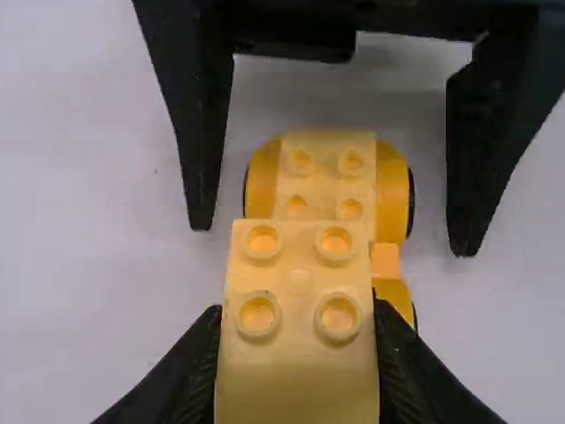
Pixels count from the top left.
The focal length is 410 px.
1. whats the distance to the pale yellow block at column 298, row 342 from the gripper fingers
The gap is 1.3 cm.
